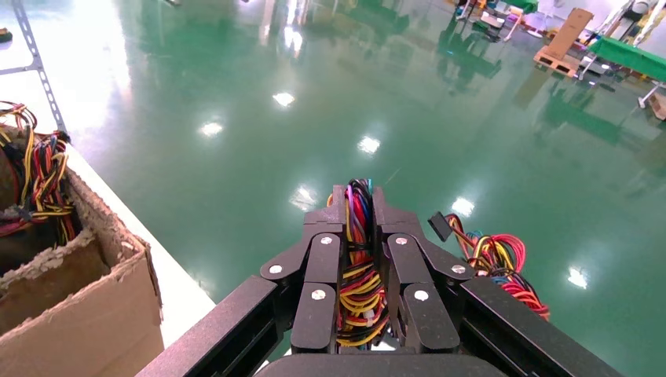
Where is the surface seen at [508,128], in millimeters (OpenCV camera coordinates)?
(1526, -566, 3012)

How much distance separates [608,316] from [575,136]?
2187 mm

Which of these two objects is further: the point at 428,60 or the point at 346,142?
the point at 428,60

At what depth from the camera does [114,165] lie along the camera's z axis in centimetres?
155.2

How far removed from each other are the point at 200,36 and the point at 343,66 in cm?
118.2

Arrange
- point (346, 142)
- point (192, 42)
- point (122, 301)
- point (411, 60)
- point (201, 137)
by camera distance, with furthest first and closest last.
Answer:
point (411, 60), point (192, 42), point (346, 142), point (201, 137), point (122, 301)

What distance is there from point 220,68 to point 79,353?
240.4cm

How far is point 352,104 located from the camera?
8.411ft

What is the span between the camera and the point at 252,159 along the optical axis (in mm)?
1840

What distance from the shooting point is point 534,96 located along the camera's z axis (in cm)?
376.3

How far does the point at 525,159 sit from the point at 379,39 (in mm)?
2044

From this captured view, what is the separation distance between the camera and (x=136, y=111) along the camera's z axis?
72.84 inches

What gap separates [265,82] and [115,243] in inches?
89.57

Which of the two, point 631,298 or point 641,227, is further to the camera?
point 641,227

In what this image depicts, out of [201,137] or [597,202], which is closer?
[201,137]

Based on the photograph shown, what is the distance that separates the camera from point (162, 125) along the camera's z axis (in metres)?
1.838

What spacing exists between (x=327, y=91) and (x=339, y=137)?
1.849ft

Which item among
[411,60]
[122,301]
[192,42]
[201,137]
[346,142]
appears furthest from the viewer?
[411,60]

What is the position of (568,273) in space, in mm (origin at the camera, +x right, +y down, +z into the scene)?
(1293, 452, 1889)

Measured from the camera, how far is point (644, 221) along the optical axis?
2508 mm

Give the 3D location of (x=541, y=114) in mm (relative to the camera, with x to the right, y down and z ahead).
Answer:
(2098, -798, 3468)

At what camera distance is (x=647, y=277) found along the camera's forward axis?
2.046m

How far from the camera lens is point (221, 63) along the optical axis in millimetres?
2472
